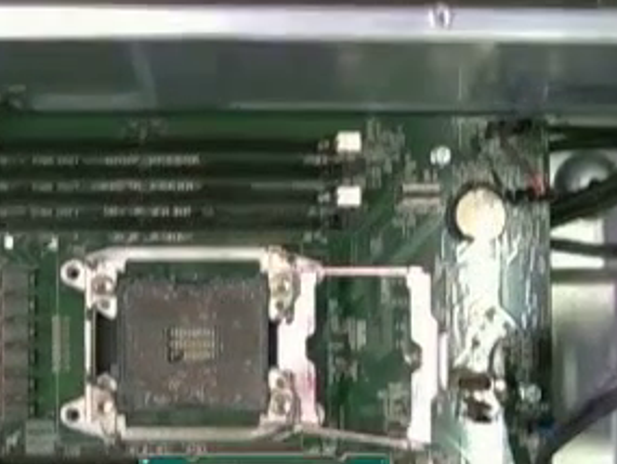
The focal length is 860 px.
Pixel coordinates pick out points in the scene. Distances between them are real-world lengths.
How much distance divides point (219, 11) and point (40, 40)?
42 millimetres

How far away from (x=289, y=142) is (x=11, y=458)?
16.4cm

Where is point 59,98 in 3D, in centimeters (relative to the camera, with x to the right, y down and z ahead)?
(-9.3, -5.0, 31.3)

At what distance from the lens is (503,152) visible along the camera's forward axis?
1.164ft

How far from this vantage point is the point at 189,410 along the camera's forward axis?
1.098 ft

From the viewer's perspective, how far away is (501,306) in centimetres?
35.4

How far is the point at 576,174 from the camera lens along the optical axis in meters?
0.377

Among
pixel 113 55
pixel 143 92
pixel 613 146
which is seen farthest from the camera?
pixel 613 146

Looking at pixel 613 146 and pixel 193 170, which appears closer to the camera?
pixel 193 170

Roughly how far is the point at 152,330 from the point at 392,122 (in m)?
0.126

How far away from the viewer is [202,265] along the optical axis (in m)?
0.336

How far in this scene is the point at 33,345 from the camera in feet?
1.076

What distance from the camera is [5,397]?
0.324 m

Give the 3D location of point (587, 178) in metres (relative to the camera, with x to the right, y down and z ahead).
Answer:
(0.117, -0.022, 0.377)

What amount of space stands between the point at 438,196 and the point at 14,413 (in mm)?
187

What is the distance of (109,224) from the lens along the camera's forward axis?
33.3 cm

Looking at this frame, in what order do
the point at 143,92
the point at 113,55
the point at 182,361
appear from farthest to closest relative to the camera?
the point at 182,361
the point at 143,92
the point at 113,55

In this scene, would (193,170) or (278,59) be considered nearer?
(278,59)

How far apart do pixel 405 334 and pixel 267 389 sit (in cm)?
5.9

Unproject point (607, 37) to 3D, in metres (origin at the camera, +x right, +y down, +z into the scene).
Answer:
(0.068, -0.044, 0.205)

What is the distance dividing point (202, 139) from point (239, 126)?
0.015 m

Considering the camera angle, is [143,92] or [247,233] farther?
[247,233]

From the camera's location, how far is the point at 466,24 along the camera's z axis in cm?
20.0
